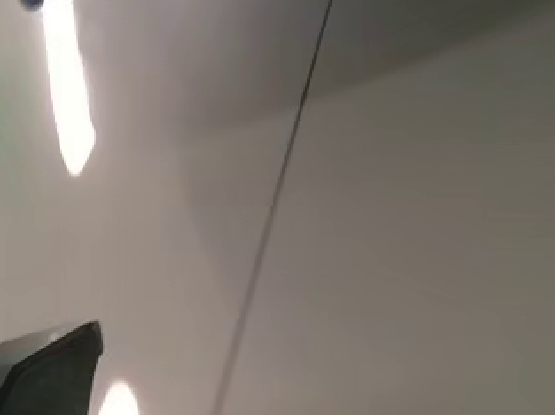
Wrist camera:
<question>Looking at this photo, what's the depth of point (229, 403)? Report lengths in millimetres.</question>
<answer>250 mm</answer>
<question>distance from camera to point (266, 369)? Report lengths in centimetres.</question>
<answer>24.5 cm</answer>
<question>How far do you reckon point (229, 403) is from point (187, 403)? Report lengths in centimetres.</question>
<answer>2.2 cm</answer>
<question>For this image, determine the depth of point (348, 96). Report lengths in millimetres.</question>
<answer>283 mm</answer>
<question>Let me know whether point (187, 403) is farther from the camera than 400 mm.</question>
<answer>No</answer>
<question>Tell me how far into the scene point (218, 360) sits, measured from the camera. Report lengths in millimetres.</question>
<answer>262 mm</answer>
